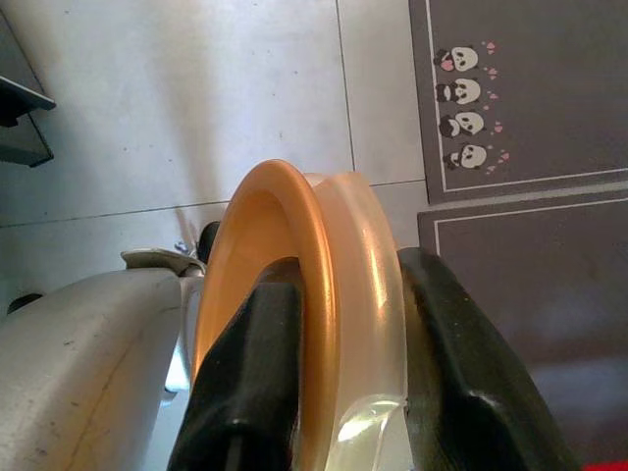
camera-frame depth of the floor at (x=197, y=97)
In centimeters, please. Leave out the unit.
59.5
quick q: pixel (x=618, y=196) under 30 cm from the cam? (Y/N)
N
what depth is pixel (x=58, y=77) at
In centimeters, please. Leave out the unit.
57.2
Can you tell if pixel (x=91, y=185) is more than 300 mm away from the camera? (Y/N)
Y
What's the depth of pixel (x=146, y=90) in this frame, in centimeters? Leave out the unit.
58.7
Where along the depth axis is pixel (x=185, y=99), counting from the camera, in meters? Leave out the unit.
0.594
